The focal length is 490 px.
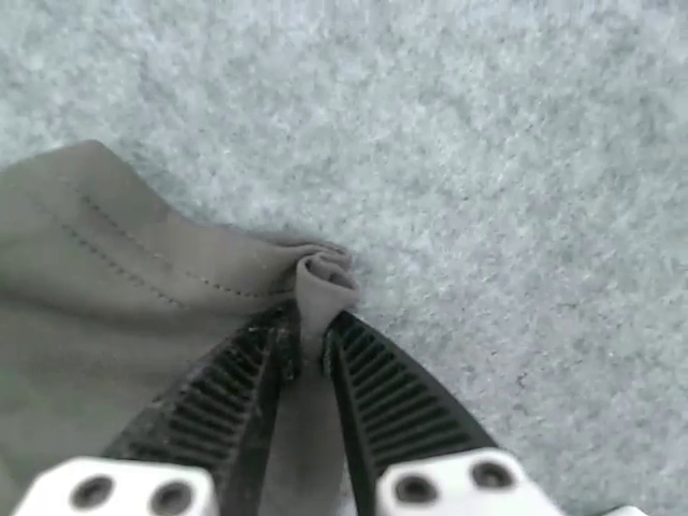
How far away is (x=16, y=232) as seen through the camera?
0.105 m

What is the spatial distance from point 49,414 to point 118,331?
0.092ft

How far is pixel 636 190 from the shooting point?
0.126 m

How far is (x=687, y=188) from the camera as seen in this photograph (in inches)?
5.03

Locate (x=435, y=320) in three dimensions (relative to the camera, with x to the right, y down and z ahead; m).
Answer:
(0.025, 0.018, 0.127)

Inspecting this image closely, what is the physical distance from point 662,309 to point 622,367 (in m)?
0.019

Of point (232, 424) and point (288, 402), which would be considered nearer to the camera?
point (232, 424)

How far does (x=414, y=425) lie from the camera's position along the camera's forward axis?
0.292 feet

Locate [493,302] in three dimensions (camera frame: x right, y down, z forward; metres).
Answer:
(0.041, 0.013, 0.128)

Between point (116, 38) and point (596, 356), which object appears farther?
point (596, 356)

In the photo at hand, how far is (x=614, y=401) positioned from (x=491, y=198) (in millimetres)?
72

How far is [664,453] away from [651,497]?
16mm

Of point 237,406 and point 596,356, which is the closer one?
point 237,406

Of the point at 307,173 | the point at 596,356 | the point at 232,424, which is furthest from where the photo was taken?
the point at 596,356

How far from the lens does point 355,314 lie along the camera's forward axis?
123 millimetres

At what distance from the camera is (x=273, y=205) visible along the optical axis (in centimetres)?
11.5

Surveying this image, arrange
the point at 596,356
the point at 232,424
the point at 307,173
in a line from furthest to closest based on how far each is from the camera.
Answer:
1. the point at 596,356
2. the point at 307,173
3. the point at 232,424

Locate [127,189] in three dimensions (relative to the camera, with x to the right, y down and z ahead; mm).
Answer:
(-46, -14, 108)

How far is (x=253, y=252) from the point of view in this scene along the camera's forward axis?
113 millimetres

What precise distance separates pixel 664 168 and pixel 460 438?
92 millimetres

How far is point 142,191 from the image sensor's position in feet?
0.356

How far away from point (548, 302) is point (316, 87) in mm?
82

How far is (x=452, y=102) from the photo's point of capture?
11.5 centimetres
